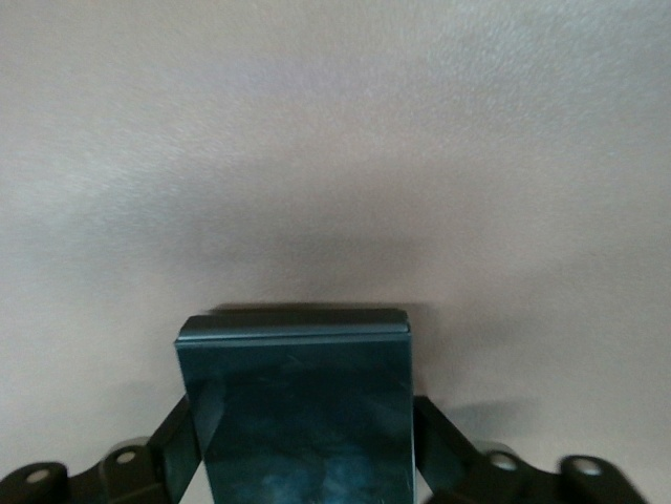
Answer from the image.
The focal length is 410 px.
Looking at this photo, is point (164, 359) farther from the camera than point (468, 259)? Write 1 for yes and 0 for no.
1
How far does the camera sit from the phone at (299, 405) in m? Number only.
0.125
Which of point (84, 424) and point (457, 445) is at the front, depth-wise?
point (457, 445)
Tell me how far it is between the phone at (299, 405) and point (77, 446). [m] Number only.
0.112
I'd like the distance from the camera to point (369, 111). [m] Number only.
0.114
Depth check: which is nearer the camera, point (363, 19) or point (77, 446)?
point (363, 19)
